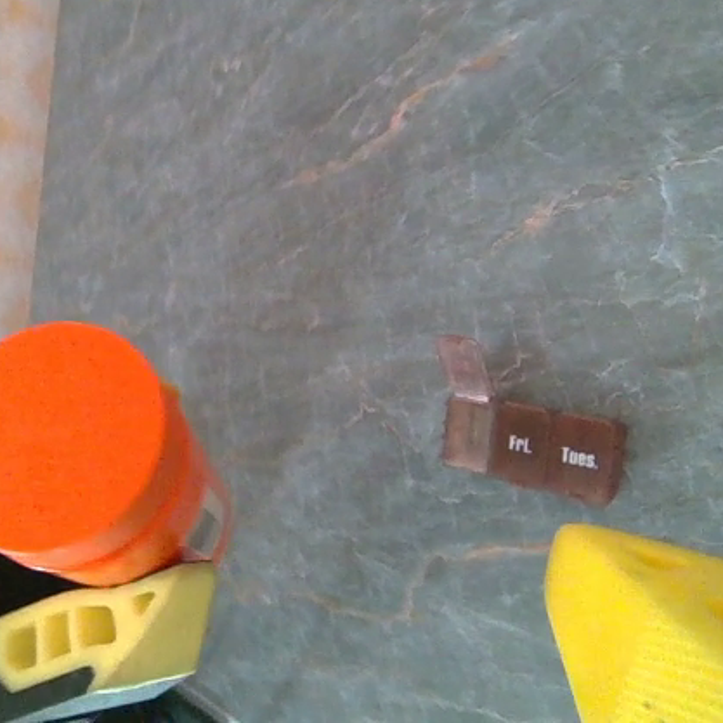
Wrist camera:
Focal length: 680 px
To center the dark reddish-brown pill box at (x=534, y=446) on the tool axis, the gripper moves 13.1 cm right and 13.3 cm down.
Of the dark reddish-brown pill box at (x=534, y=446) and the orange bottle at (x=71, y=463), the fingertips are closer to the orange bottle.
